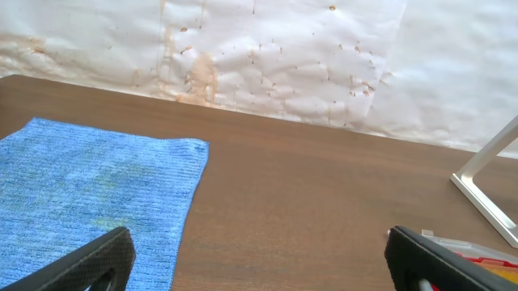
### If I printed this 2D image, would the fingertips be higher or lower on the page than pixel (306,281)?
higher

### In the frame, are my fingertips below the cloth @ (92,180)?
yes

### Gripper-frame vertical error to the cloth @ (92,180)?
down: 11.6 centimetres

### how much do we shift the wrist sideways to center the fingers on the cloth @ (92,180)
left: 22.1 centimetres

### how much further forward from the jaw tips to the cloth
19.7 centimetres

